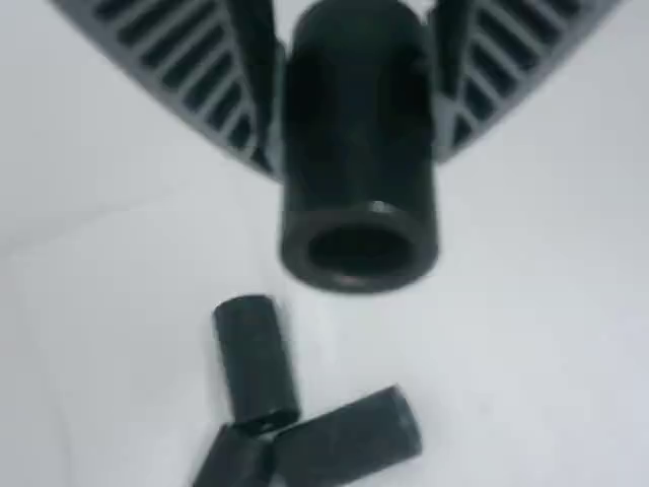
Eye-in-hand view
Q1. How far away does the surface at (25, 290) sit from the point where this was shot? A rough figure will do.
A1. 0.24 m.

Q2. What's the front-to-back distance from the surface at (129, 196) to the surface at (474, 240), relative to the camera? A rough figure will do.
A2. 0.04 m.

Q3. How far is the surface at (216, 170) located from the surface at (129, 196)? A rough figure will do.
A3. 0.05 m.

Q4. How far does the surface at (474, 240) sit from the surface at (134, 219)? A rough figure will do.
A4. 0.20 m.

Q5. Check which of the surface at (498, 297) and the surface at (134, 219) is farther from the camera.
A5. The surface at (498, 297).

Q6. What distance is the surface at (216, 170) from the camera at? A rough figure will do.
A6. 0.25 m.

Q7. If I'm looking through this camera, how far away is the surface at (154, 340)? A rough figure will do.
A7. 0.26 m.

